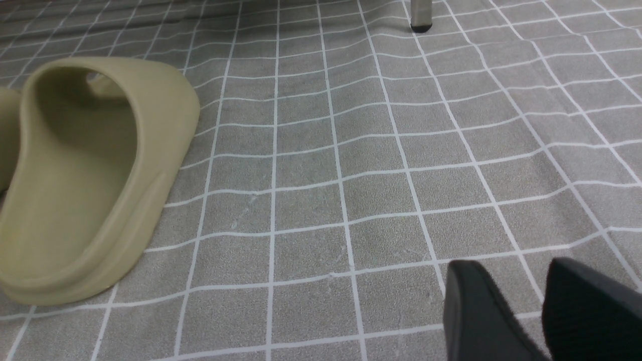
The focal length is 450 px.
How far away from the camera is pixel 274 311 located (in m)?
0.264

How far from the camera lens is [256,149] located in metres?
0.373

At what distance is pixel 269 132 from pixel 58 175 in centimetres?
15.9

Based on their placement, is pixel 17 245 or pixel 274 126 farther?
pixel 274 126

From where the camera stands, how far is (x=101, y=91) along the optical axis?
38.1cm

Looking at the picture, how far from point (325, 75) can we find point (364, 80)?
0.041 meters

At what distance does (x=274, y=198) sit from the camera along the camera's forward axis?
32.9 cm

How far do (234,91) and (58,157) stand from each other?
16.9 centimetres

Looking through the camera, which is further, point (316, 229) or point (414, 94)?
point (414, 94)

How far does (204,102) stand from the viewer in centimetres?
43.6

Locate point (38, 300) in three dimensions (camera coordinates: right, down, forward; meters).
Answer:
(-0.173, 0.066, 0.270)

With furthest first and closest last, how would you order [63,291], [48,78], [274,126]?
[274,126] > [48,78] > [63,291]

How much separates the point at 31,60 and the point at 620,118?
0.648 m

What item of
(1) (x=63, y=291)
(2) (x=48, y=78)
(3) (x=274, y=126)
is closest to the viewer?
(1) (x=63, y=291)

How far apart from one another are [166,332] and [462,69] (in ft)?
1.216

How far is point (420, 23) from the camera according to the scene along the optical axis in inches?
18.65

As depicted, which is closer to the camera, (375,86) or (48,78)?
(48,78)

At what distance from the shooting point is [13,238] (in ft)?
0.951

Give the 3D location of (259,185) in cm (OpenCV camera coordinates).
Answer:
(-5.4, -0.2, 34.1)

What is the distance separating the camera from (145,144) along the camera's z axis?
28.9 cm

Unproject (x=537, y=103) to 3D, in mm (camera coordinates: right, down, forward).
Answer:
(166, -69, 367)

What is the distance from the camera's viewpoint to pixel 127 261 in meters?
0.291

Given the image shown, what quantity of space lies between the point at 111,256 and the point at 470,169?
0.793ft
